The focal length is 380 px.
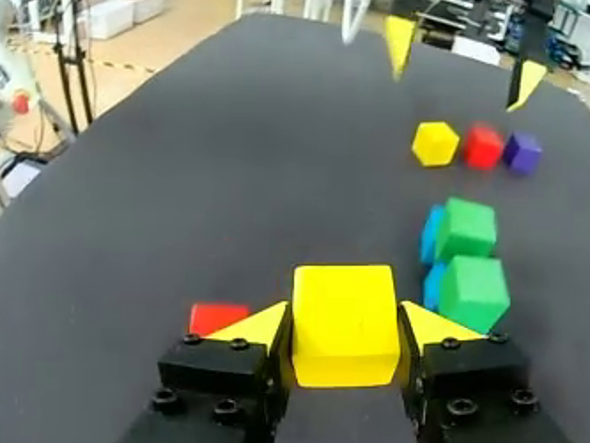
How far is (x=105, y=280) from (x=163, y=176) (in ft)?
0.35

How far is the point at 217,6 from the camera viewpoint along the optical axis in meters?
3.16

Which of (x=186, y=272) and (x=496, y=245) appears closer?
(x=186, y=272)

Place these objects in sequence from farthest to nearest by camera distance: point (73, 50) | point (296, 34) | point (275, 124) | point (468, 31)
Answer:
point (468, 31) > point (73, 50) > point (296, 34) > point (275, 124)

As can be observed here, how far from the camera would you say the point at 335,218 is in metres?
0.28

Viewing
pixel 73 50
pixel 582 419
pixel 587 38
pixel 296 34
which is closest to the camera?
pixel 582 419

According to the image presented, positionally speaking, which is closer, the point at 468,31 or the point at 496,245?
the point at 496,245

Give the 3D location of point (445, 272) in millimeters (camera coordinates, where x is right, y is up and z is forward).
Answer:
(89, -32, 213)

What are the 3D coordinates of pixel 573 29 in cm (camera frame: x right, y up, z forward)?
(302.6, 208.4, 288.3)

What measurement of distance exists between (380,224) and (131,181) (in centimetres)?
20.3

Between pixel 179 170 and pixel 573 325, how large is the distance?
33.4cm

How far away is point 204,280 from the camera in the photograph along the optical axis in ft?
0.77

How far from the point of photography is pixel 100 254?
237 millimetres

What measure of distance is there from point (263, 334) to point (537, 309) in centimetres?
22.7

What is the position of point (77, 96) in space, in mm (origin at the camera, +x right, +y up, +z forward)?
(-1314, 666, 1849)

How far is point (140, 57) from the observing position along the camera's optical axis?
2.25 meters

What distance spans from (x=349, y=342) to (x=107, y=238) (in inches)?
8.25

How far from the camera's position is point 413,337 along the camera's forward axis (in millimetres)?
87

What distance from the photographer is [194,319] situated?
180mm

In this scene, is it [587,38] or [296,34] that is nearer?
[296,34]

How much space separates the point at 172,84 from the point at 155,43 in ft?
8.21

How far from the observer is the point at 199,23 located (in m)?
2.77

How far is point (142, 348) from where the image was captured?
0.20 metres
